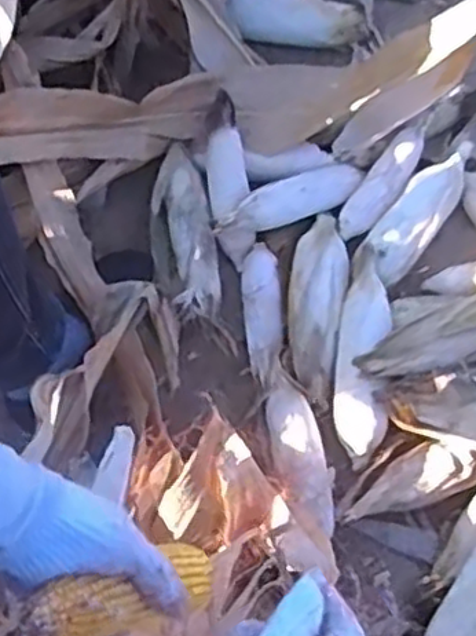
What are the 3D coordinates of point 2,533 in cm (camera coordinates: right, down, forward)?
(-14.0, 12.8, 48.9)

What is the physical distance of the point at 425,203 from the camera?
1002mm

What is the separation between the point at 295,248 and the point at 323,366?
0.505 feet

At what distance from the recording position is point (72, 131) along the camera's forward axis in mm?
951

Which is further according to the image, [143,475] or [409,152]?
[409,152]

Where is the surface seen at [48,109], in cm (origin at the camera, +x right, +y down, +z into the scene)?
(-20.9, -22.8, 93.3)

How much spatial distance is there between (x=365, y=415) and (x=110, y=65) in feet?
1.690

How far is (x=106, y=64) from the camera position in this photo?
3.370ft

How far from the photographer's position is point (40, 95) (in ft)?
3.018

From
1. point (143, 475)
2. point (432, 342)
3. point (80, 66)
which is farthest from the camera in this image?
point (80, 66)

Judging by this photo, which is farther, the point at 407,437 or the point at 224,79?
the point at 224,79

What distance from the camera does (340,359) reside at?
36.57 inches

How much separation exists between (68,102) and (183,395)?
35.3 cm

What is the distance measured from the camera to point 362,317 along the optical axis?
948mm

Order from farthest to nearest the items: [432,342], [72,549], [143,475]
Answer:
[432,342]
[143,475]
[72,549]

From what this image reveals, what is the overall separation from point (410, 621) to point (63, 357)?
44.8 cm

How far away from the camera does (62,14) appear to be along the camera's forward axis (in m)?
1.035

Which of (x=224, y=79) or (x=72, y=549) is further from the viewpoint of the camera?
(x=224, y=79)

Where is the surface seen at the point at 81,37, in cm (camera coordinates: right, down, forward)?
(-18.3, -32.5, 99.4)

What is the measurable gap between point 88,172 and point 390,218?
35.9 cm

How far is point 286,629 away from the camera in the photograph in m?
0.460

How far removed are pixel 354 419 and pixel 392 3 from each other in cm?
62.3

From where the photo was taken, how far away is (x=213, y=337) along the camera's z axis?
957 mm
